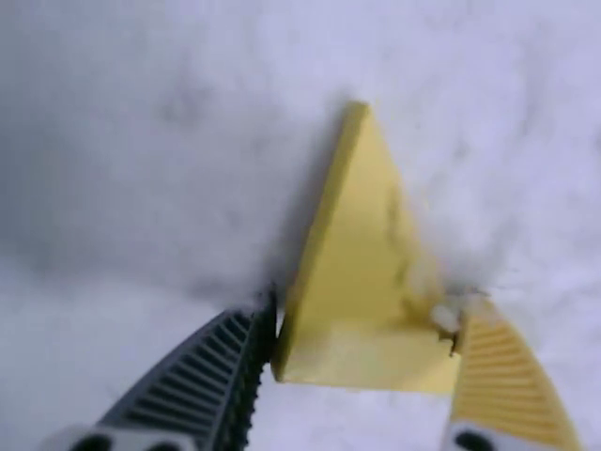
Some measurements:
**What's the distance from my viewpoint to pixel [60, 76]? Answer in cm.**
9.5 cm

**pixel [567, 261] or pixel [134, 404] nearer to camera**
pixel [134, 404]

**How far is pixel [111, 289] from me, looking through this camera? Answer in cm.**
12.0 cm

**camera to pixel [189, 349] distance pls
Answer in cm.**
9.8 cm

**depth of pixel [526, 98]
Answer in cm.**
9.8 cm

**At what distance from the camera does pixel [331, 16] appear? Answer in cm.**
9.0 cm

